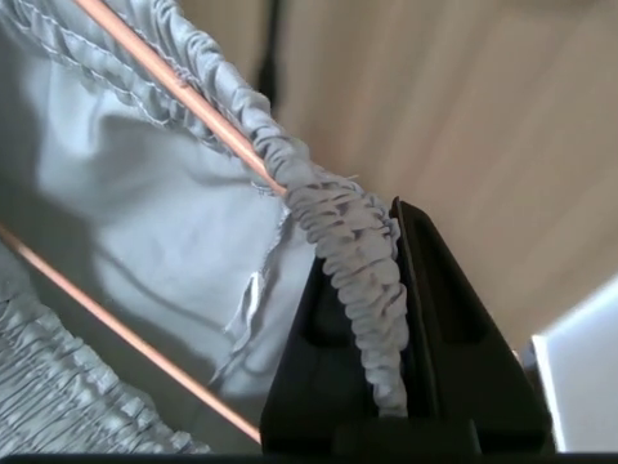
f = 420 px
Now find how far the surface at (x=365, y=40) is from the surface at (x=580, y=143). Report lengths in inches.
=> ~17 inches
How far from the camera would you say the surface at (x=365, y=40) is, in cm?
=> It's roughly 58 centimeters from the lens.
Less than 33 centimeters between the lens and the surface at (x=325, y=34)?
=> no
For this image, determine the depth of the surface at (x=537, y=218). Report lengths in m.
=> The camera is 0.83 meters from the surface at (x=537, y=218).
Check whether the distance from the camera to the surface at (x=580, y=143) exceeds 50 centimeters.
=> yes
